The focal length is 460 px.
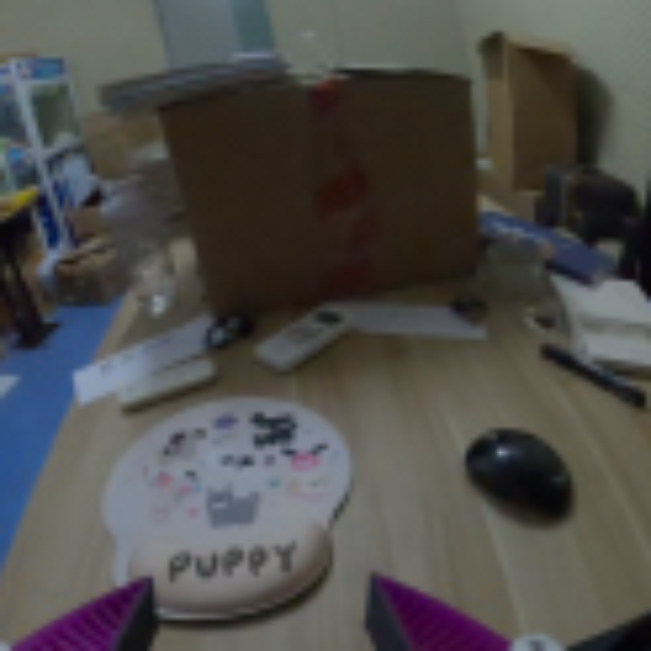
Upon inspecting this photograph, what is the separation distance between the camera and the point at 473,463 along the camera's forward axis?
1.196ft

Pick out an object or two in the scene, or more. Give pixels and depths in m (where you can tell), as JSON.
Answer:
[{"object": "wooden table", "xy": [637, 531]}, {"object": "round mat", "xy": [230, 494], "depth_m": 0.374}, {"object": "cardboard box", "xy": [320, 177], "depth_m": 0.580}, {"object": "dark mouse", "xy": [521, 473], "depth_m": 0.332}]

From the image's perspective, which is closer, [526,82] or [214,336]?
[214,336]

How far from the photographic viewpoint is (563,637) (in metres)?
0.232

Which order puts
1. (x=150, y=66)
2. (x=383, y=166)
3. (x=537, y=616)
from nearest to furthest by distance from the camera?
(x=537, y=616) → (x=383, y=166) → (x=150, y=66)

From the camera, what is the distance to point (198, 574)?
0.285m

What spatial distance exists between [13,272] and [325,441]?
2.566 meters

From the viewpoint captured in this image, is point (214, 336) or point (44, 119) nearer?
point (214, 336)

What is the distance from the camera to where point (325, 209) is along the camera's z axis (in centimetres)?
60.3

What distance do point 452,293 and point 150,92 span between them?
495 millimetres

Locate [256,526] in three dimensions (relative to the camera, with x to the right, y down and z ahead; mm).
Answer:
(-51, 157, 337)

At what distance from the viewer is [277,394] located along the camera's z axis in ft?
1.641

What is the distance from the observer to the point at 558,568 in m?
0.282

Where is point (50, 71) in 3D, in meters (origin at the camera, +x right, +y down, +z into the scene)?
(-2.026, -2.179, 2.796)

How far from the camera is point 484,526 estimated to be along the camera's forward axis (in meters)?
0.328

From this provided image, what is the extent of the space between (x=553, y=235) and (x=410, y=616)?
0.852m

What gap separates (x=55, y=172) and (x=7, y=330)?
1.336 m

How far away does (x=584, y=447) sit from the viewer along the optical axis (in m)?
0.387
